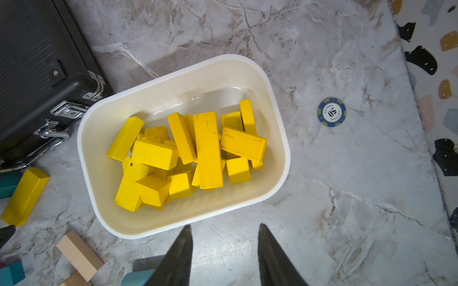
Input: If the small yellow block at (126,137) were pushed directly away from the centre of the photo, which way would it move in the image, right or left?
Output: left
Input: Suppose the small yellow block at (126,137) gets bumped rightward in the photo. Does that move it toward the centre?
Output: yes
